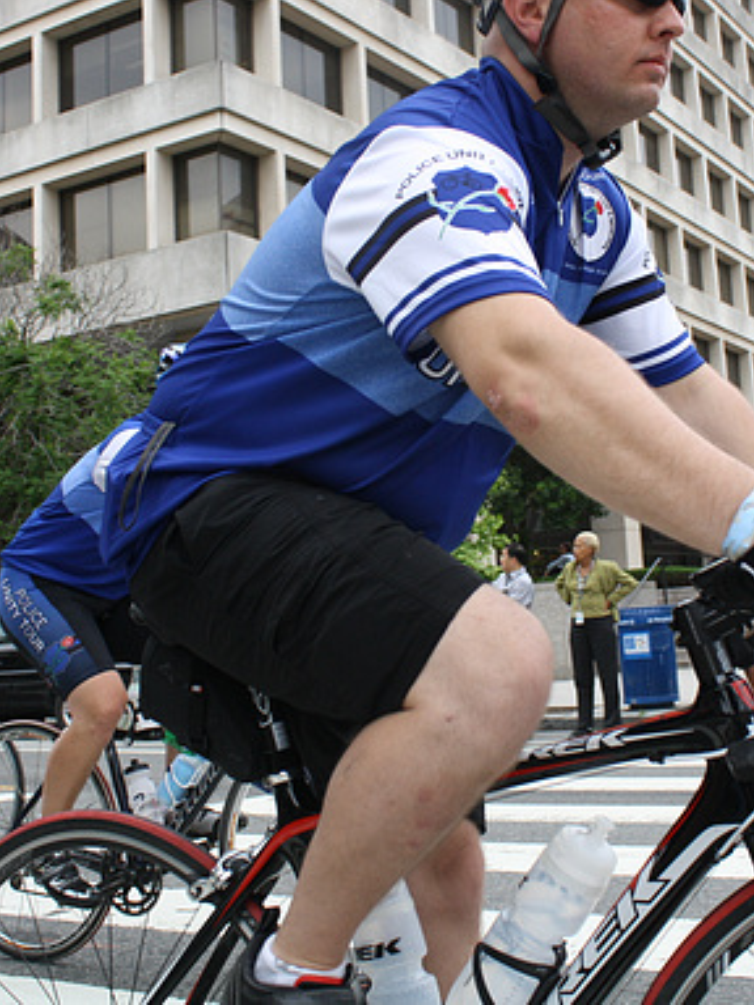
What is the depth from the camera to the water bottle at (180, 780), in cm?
437.1
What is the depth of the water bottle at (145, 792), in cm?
451.6
